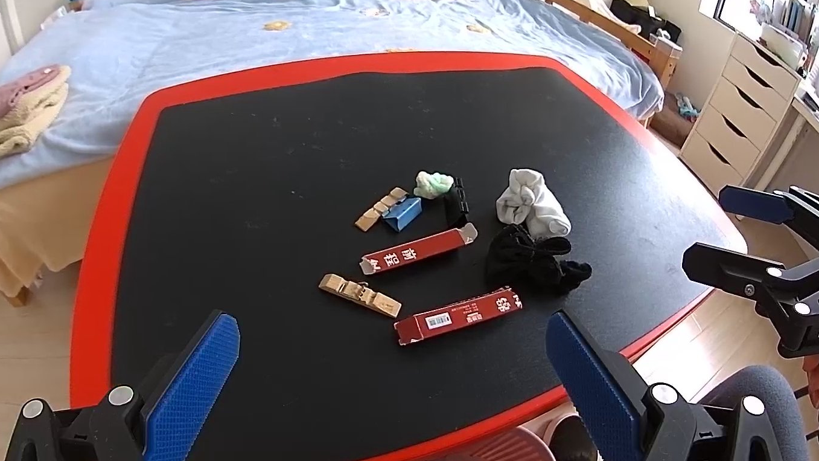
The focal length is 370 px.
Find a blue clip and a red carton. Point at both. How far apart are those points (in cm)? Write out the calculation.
Blue clip: at (406, 211), depth ≈ 30.1 cm
Red carton: at (503, 301), depth ≈ 24.6 cm
Gap in the image plane ≈ 9.1 cm
Depth gap = 30.1 - 24.6 = 5.5 cm
Distance = sqrt(gap in the image plane^2 + depth gap^2) = sqrt(9.1^2 + 5.5^2) = 10.6 cm
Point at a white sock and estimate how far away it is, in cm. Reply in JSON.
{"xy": [527, 200], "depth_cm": 29.5}
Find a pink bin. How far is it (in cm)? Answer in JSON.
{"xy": [516, 459], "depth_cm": 44.9}
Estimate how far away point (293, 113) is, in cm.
41.6
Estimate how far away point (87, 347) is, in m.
0.197
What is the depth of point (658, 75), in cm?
79.3
